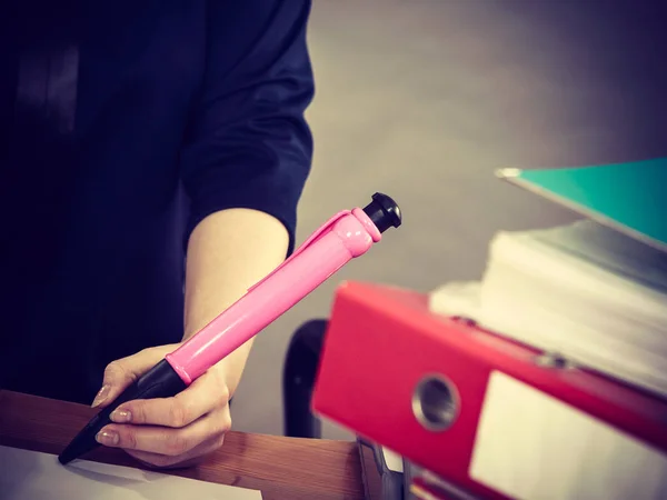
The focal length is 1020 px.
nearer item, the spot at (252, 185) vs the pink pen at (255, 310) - The pink pen at (255, 310)
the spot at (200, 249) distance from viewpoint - 959 mm
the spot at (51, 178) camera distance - 977 mm
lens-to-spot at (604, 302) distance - 574 mm
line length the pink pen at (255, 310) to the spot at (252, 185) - 306 mm
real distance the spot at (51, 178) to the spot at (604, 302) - 591 mm
